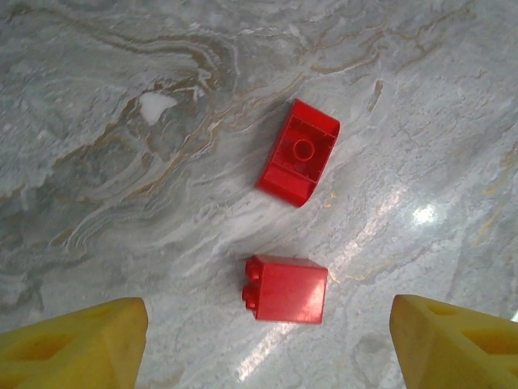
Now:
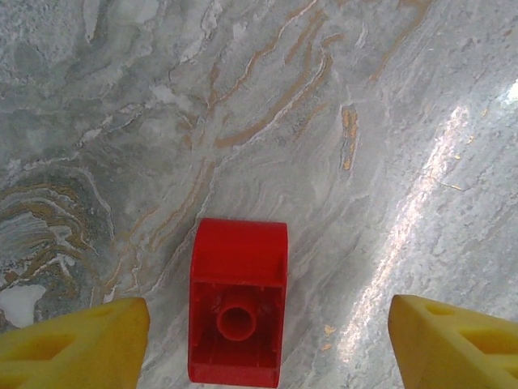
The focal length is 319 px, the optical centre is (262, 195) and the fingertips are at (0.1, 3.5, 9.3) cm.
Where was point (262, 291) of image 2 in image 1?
[324, 136]
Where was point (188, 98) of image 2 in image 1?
[306, 39]
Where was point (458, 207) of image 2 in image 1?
[415, 153]
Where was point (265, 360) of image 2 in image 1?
[312, 175]
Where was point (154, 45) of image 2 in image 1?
[299, 6]
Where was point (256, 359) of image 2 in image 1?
[306, 173]
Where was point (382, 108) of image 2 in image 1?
[395, 89]
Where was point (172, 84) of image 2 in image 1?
[301, 28]
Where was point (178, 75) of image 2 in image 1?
[305, 26]
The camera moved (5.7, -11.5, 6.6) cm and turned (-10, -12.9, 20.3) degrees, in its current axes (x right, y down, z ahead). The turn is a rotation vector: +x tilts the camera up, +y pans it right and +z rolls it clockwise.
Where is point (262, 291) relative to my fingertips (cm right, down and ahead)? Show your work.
Match in image 1: (324, 136)
Lens distortion: small
Without the rotation = (324, 136) rotated by (10, 12.9, -20.3) degrees = (369, 36)
Shift in y = 36 - 291 = -255 px
Pixels from centre = 36 - 195 = -159 px
Depth = (focal length * move down - pixels from centre * move ahead) / shift = (319 * (-11.5) - (-159) * 6.6) / (-255) = (-3668.5 - (-1049.4)) / (-255) = -2619.1 / (-255) = 10.3 cm
Right of the camera = (x - centre x) * depth / focal length = (262 - 262) * 10.3 / 319 = 0.0 cm
Down from the camera = (y - centre y) * depth / focal length = (291 - 195) * 10.3 / 319 = 3.1 cm
Offset = (right, down, depth) - fingertips = (0.0, 3.1, 10.3) - (0.1, 3.5, 9.3) = (-0.1, -0.4, 1.0) cm
Between the fingers? maybe
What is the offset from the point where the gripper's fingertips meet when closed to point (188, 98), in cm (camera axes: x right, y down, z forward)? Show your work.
Match in image 1: (306, 39)
Lens distortion: small
Without the rotation = (306, 39) rotated by (10, 12.9, -20.3) degrees = (312, -65)
Shift in y = -65 - 98 = -163 px
Pixels from centre = -65 - 195 = -260 px
Depth = (focal length * move down - pixels from centre * move ahead) / shift = (319 * (-11.5) - (-260) * 6.6) / (-163) = (-3668.5 - (-1716)) / (-163) = -1952.5 / (-163) = 12.0 cm
Right of the camera = (x - centre x) * depth / focal length = (188 - 262) * 12.0 / 319 = -2.8 cm
Down from the camera = (y - centre y) * depth / focal length = (98 - 195) * 12.0 / 319 = -3.6 cm
Offset = (right, down, depth) - fingertips = (-2.8, -3.6, 12.0) - (0.1, 3.5, 9.3) = (-2.9, -7.1, 2.7) cm
Between the fingers? no
